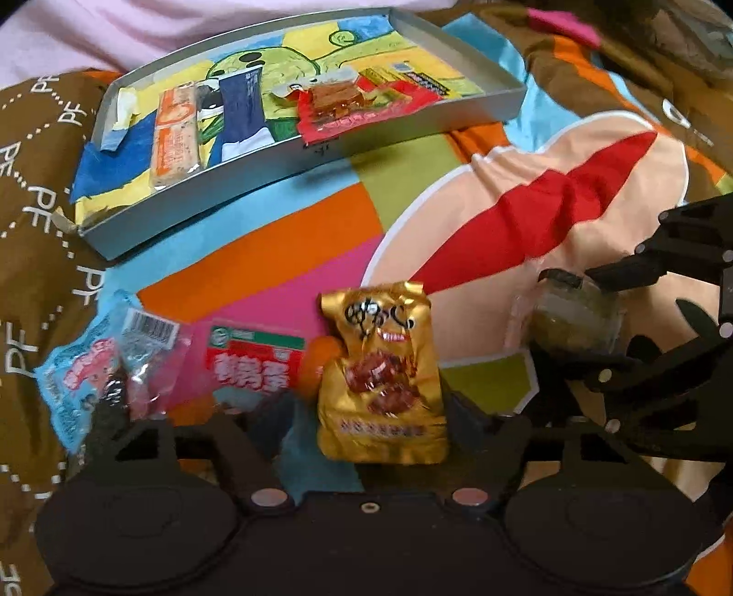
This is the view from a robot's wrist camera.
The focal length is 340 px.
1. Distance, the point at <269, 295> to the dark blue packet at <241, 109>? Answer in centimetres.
Looks like 16.4 centimetres.
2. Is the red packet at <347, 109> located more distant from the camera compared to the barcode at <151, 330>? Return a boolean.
True
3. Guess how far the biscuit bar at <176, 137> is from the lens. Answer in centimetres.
Somewhere near 18.6 centimetres.
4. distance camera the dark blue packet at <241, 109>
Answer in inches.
I'd say 8.8 inches.
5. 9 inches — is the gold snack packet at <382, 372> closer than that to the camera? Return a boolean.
True
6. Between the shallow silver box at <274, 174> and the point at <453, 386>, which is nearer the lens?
The point at <453, 386> sits closer.
